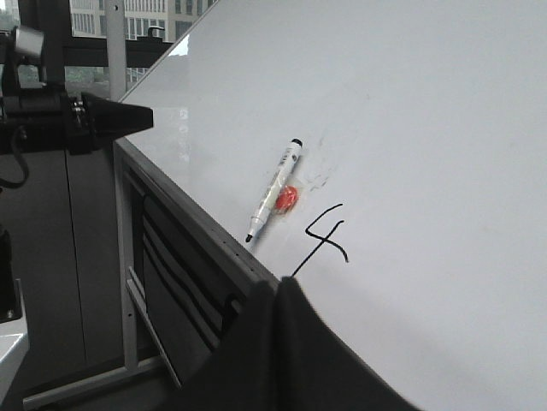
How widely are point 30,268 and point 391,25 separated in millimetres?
995

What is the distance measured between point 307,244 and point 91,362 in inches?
43.55

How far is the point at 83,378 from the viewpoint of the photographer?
122.3 centimetres

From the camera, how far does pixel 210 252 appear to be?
47.5cm

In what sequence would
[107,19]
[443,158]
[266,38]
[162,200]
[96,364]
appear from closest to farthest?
[443,158] → [162,200] → [266,38] → [107,19] → [96,364]

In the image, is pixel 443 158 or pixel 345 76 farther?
pixel 345 76

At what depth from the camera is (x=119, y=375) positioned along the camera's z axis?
4.130 ft

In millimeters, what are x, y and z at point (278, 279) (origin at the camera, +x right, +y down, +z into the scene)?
(1, 76, 384)

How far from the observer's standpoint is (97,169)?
1046 mm

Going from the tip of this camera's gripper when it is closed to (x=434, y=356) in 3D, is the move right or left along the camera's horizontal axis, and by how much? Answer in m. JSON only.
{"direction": "right", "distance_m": 0.101}

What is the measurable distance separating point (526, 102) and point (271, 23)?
491 millimetres

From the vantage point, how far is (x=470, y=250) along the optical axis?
298 millimetres

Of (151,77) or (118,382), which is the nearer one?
(151,77)

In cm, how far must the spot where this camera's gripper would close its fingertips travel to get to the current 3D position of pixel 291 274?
26.6

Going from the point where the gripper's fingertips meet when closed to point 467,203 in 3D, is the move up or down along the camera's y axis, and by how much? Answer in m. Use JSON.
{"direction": "up", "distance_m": 0.027}

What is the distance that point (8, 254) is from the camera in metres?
0.443

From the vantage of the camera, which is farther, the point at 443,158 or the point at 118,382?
the point at 118,382

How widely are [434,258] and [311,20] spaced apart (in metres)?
0.464

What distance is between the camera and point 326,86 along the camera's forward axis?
1.706ft

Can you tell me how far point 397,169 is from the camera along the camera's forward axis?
38.0 centimetres

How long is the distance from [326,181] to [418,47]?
0.605 feet

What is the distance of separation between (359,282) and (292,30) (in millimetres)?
468

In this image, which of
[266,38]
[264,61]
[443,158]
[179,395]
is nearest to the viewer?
[179,395]

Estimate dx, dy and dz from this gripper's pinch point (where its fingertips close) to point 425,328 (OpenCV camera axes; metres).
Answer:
(0.100, 0.057, 0.167)

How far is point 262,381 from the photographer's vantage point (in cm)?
6.8

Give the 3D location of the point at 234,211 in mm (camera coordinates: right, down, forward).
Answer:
(-49, 18, 483)

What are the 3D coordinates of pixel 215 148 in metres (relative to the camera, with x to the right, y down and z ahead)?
(-0.087, -0.068, 0.594)
